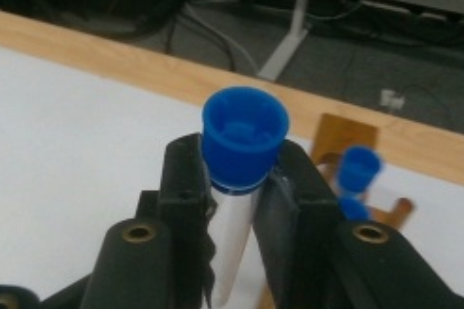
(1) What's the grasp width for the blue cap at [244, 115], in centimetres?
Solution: Approximately 1.3 cm.
